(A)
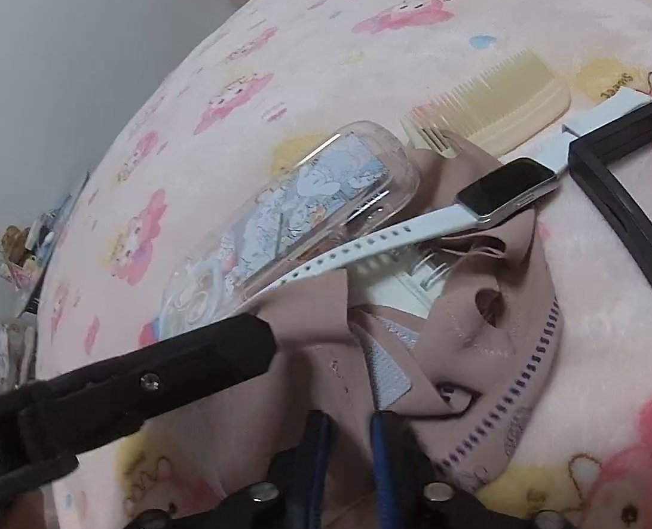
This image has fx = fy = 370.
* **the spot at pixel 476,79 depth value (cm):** 17
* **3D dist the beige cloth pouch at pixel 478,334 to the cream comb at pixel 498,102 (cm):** 13
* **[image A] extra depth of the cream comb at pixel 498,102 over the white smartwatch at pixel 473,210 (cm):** 3
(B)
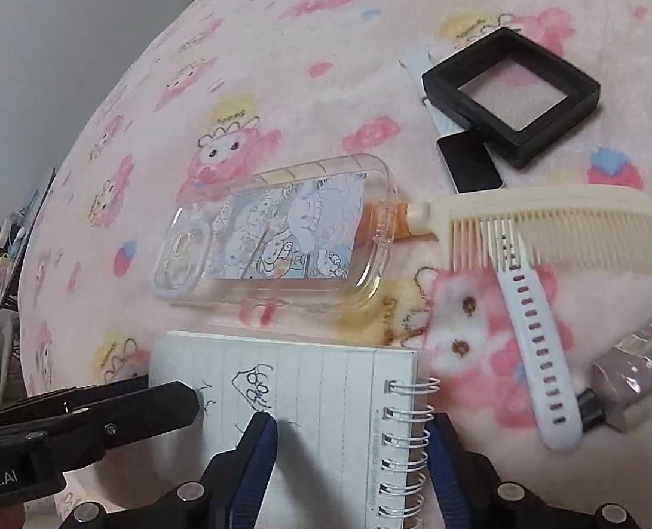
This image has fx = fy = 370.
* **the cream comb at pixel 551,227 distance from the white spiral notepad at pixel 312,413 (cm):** 12
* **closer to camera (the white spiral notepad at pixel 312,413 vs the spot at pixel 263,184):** white spiral notepad at pixel 312,413
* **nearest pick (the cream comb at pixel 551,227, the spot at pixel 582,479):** spot at pixel 582,479
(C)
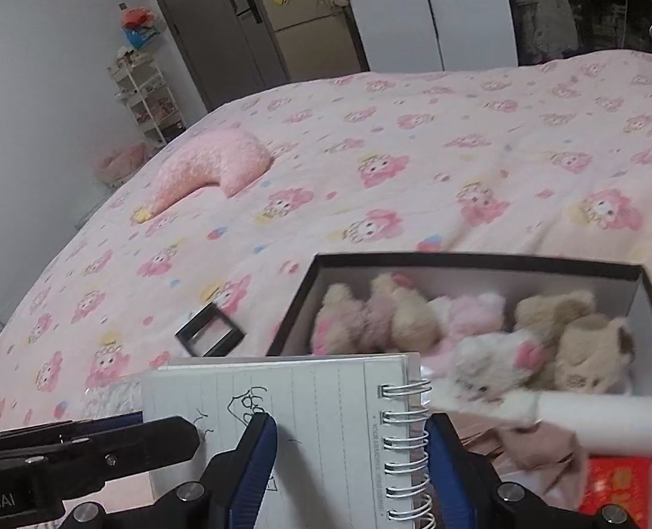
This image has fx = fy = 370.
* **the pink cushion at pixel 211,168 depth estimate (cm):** 79
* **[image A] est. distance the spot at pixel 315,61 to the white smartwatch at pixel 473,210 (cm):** 21
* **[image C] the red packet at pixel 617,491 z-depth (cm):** 15
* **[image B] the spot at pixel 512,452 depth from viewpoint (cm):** 10
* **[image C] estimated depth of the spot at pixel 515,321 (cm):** 27
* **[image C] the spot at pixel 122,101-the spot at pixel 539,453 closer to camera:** spot at pixel 539,453
